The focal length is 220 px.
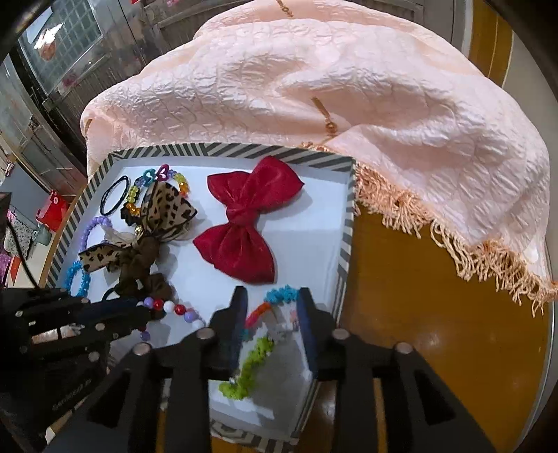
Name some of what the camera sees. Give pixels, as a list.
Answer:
- crochet bracelet [258,345]

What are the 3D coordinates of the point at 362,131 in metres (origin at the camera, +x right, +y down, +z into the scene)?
(0.096, -0.110, 0.185)

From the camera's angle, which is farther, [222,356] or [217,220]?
[217,220]

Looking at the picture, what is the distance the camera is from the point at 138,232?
0.627 ft

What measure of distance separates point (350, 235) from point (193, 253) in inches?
5.20

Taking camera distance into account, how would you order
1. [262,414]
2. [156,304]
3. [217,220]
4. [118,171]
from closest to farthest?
[262,414] → [156,304] → [217,220] → [118,171]

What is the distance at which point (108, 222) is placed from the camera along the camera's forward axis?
0.214 metres

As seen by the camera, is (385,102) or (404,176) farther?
(404,176)

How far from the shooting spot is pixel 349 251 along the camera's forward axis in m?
0.126

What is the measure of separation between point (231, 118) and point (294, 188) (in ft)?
0.392

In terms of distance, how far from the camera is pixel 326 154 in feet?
0.543

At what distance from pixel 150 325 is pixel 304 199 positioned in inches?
7.15

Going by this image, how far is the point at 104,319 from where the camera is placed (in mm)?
104

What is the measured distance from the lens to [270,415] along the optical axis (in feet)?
0.384

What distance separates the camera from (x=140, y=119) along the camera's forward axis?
0.747 ft

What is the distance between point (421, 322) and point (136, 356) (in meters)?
0.188

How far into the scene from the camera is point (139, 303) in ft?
0.487

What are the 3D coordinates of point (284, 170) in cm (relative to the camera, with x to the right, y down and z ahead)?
(1.3, -5.7, 17.5)
